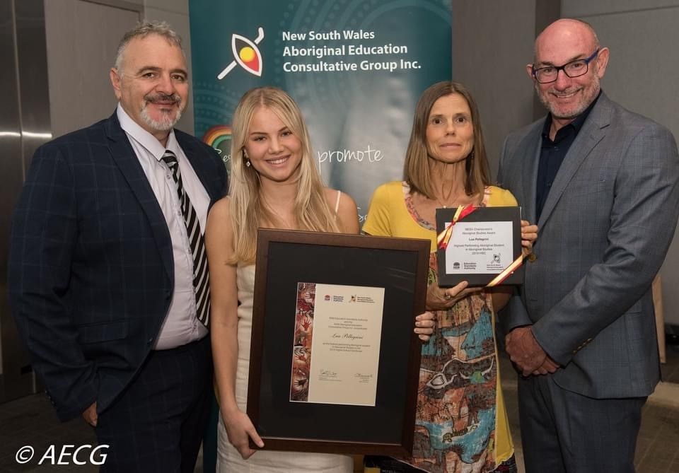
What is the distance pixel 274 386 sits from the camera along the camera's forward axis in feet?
6.21

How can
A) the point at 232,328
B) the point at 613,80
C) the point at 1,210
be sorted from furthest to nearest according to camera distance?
the point at 613,80 > the point at 1,210 > the point at 232,328

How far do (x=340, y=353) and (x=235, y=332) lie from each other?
1.44ft

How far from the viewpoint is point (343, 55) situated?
11.3 feet

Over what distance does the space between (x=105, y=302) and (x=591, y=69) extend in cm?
200

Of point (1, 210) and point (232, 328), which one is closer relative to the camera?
point (232, 328)

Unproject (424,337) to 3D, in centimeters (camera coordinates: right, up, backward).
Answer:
(26, -31, -191)

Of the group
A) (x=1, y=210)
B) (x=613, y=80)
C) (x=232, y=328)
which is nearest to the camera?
(x=232, y=328)

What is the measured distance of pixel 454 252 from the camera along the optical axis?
2.00 meters

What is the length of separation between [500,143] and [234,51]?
167 inches

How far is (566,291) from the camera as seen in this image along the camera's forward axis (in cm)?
230

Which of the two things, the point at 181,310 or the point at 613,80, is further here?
the point at 613,80

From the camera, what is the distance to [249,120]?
206 cm

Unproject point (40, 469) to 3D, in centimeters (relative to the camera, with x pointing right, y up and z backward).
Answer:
(-193, -150, -400)

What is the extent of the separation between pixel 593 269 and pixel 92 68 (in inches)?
198

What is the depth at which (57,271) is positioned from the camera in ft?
6.75

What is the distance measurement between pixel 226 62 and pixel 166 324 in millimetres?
1827

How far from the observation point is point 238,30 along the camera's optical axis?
11.4ft

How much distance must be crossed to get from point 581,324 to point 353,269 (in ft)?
3.00

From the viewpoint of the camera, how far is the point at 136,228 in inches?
84.3

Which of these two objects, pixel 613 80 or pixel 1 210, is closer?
pixel 1 210

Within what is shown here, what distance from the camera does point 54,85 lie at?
5.46 metres

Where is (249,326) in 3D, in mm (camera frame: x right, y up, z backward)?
(-307, -305, -2105)
